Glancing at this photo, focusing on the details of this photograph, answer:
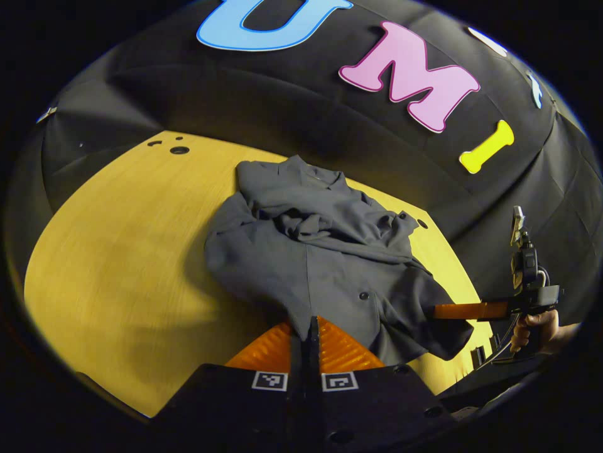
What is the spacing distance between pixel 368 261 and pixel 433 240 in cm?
46.7

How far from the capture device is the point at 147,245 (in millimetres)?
228

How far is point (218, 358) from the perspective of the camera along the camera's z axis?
0.161m

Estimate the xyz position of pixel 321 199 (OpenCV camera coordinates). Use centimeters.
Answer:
(4.1, -6.2, 39.6)

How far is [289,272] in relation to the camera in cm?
26.7

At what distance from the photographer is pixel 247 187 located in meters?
0.366

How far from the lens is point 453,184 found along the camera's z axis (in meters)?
0.611

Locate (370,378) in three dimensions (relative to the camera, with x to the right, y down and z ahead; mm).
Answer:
(28, 71, 57)

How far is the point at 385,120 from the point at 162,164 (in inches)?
22.64

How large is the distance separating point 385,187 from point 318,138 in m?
0.332

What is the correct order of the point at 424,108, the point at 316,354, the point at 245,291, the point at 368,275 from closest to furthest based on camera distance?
the point at 316,354
the point at 245,291
the point at 368,275
the point at 424,108

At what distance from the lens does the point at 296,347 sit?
9.5 centimetres

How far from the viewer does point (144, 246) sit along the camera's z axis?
0.225 metres

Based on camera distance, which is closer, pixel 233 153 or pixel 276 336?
pixel 276 336

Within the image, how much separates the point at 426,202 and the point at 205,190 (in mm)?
813

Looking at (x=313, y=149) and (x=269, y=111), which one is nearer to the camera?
(x=269, y=111)

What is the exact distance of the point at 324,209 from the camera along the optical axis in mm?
366

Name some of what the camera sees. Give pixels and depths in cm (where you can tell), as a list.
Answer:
- yellow wooden table (119,264)
- grey button-up shirt (313,251): 31.5 cm
